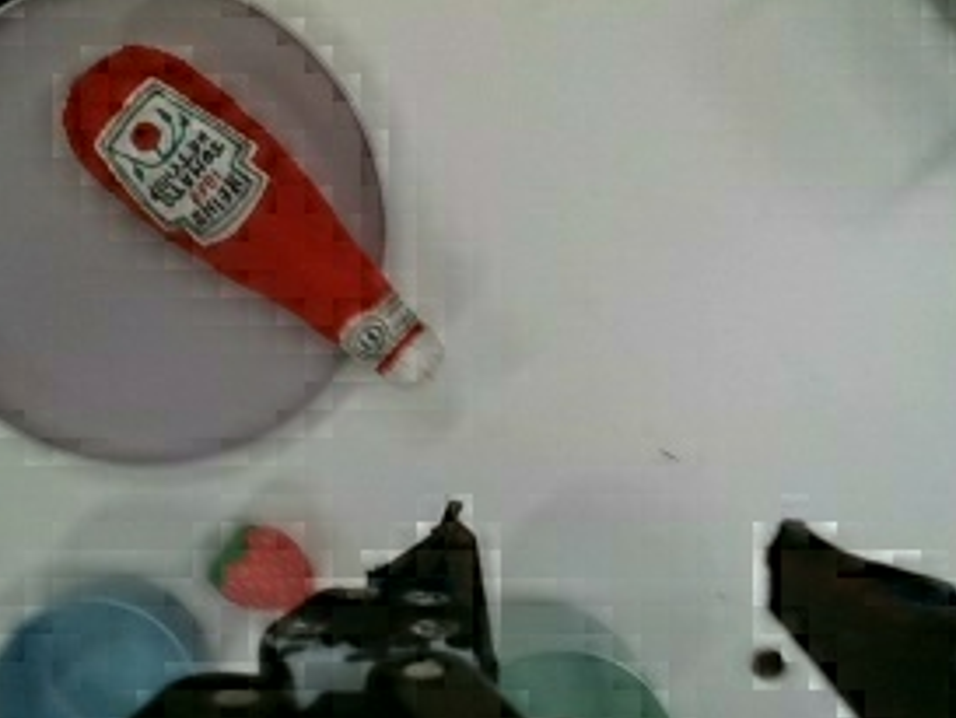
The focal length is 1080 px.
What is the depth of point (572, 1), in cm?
55.1
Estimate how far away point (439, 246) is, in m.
0.55
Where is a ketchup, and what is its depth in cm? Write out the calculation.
Pixel: (236, 197)
Opposite edges: (90, 71), (428, 375)
Apparent size = sqrt((428 - 90)^2 + (375 - 71)^2) = 455 px
Physical size: about 21.6 cm
Depth = focal length * physical size / apparent size = 1080 * 21.6 / 455 = 51.3 cm
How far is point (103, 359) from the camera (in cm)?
54.9
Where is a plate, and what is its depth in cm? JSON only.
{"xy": [29, 344], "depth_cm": 54.4}
